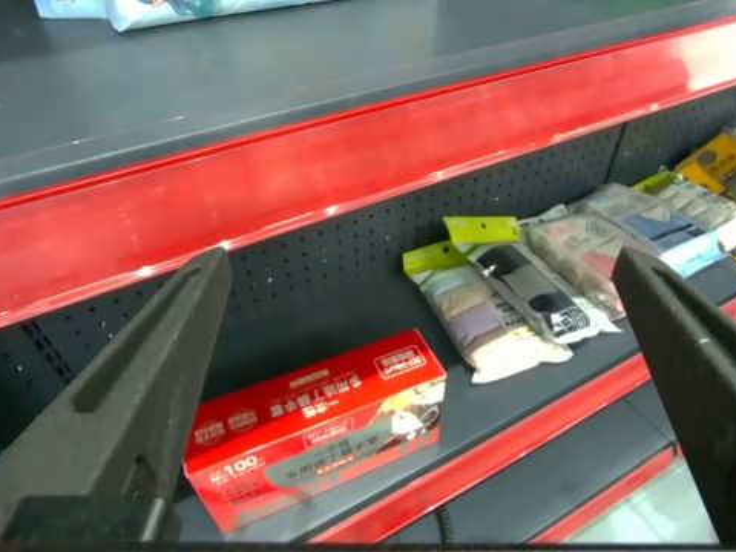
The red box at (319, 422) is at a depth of 44.7 cm.
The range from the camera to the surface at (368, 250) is 73.8 cm.
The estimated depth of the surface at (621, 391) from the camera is 64.3 cm.
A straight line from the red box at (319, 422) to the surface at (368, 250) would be 33.9 cm long.
